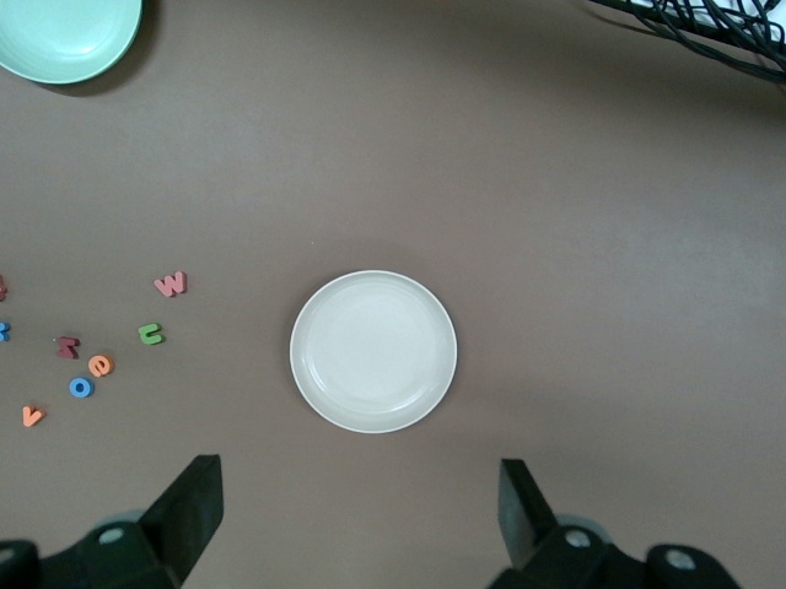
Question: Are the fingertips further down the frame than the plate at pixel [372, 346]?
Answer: yes

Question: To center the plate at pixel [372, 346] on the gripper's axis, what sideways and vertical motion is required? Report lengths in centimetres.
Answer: left 1.4 centimetres; down 5.1 centimetres

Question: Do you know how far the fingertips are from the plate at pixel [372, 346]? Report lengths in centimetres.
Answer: 42.1 centimetres

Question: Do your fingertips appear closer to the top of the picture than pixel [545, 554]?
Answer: yes

